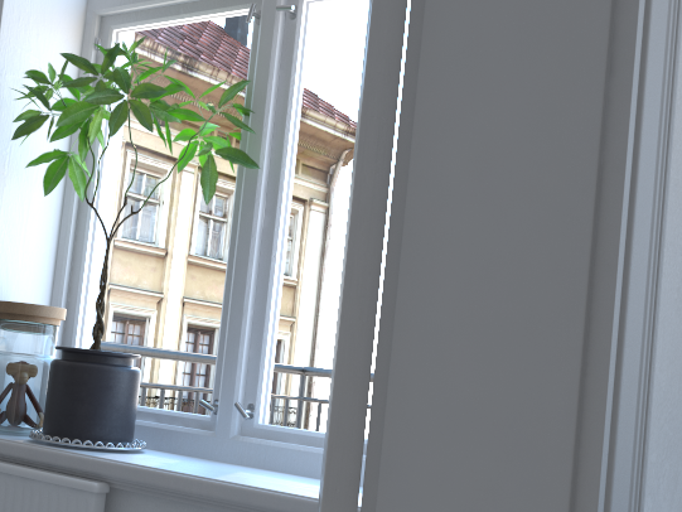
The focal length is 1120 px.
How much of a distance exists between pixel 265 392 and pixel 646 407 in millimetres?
1683

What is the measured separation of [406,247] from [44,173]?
1943mm

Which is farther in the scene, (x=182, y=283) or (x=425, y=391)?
(x=182, y=283)

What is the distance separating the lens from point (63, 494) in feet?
7.98

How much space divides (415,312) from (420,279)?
3cm

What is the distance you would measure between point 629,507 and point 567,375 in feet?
0.48

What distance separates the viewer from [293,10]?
110 inches

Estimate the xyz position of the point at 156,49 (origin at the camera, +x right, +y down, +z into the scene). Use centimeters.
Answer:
(-51, -58, 310)

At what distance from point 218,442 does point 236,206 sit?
59 cm

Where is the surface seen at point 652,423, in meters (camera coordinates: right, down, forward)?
(0.34, 0.19, 1.27)

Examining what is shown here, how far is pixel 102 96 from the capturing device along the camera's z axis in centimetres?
260

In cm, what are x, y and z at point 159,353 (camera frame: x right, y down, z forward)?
(-48, 26, 293)

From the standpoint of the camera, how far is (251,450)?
2646 millimetres

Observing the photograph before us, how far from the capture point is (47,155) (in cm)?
295

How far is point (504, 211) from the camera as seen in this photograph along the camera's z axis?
1112 mm

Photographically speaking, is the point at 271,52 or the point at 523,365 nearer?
the point at 523,365

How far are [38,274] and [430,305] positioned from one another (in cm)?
215

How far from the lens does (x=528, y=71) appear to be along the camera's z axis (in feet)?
3.67

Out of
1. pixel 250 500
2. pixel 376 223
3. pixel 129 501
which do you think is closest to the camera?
pixel 376 223

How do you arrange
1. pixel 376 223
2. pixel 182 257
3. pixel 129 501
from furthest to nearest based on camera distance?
pixel 182 257
pixel 129 501
pixel 376 223

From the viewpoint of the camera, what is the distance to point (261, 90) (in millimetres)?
2799

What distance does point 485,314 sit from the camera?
1.11m

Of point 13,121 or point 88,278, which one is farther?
point 88,278
